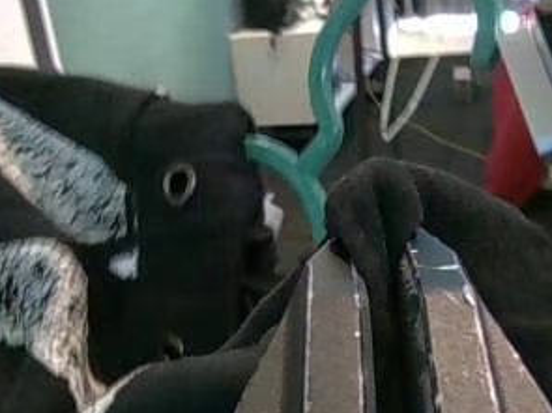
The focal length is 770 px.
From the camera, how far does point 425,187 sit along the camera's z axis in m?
0.115

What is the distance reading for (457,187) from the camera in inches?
4.66

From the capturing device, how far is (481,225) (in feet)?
0.383

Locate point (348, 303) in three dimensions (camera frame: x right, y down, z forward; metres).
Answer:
(0.008, 0.010, 0.083)

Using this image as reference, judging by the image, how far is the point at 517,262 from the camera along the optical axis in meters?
0.117

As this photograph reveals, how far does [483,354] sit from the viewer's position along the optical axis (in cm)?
7.7

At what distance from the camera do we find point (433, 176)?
11.6 cm

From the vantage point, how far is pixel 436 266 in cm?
8.9

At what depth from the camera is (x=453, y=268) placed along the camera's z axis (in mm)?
89

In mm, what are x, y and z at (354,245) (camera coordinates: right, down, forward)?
(9, 5, 94)

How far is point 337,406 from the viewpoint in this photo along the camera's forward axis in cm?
7.2

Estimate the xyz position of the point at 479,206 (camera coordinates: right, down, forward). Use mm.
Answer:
(32, 0, 118)
